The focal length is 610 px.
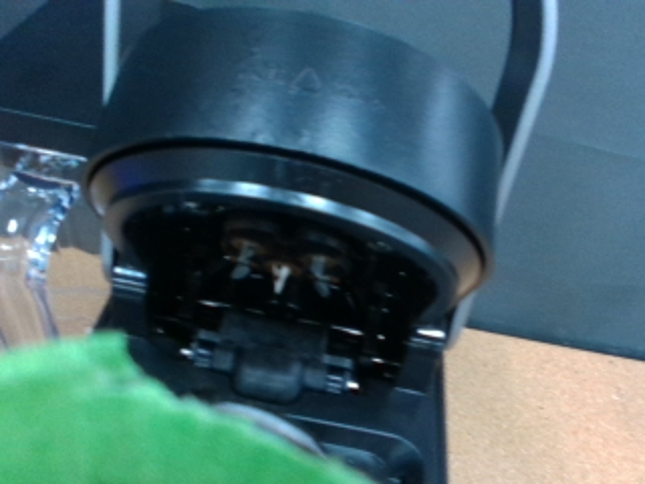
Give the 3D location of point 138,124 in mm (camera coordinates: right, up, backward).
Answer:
(-40, 24, -128)

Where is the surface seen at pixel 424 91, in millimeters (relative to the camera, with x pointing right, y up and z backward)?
(19, 32, -131)

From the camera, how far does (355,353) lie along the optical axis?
0.687 feet

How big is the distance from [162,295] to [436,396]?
0.320ft

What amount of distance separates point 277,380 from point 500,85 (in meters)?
0.112

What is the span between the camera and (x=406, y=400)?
0.670 feet

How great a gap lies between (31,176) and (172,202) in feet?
0.468

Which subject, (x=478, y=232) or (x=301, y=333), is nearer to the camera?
(x=478, y=232)

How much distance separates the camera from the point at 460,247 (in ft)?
0.453

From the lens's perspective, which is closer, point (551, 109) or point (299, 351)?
point (299, 351)

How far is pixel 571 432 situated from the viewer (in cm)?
52.9

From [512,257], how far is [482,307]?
0.068m

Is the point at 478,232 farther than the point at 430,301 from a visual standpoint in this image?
No

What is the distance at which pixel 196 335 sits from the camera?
0.202 m

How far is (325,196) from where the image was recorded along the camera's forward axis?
4.79 inches

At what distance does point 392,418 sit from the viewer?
0.650 feet

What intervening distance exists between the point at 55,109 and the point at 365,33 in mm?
150

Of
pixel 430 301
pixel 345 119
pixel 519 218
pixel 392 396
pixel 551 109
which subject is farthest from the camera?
pixel 519 218

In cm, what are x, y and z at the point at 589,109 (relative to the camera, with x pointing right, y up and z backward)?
(19.9, 10.2, -48.1)

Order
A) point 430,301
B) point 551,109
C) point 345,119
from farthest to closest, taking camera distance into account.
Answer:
point 551,109, point 430,301, point 345,119

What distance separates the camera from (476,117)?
14.1 centimetres

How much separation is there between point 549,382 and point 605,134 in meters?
0.226

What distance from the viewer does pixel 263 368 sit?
7.70 inches
